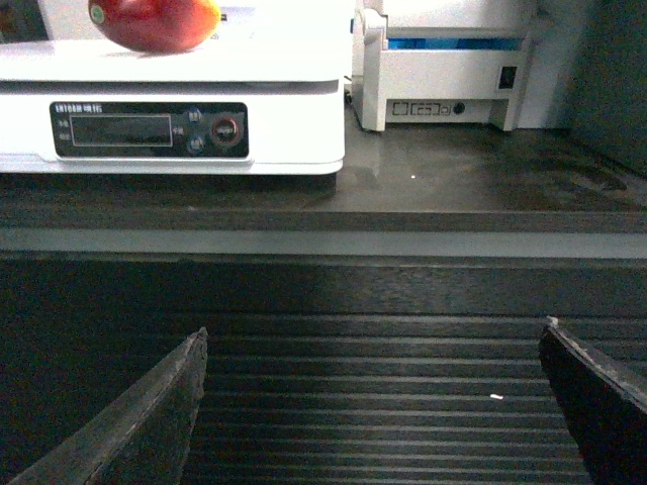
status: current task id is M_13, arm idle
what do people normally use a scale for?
it's used to measure how much something weighs.
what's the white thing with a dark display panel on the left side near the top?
a digital scale
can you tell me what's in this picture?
a red and green fruit that looks like a mango sits on a white digital scale, with another white device to the right and a dark ridged surface in front.
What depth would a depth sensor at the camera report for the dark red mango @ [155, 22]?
11.8 inches.
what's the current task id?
the current task id is M_13.
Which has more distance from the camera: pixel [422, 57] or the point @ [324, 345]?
Pixel [422, 57] is further.
